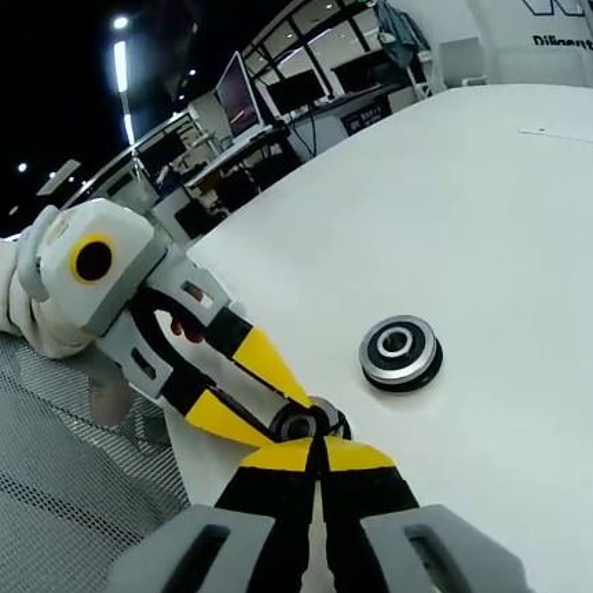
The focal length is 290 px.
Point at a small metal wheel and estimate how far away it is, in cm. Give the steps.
Location: (399, 351)
Edges: (363, 373), (435, 337)
Size in the image = √((435 − 363)² + (373 − 337)²) = 80 px
Physical size ≈ 4.0 cm
Depth = focal length × physical size ÷ size in the image = 290 × 4.0 ÷ 80 = 14.5 cm
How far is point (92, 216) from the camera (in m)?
0.114
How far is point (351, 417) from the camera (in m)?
0.145
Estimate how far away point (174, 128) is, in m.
4.294
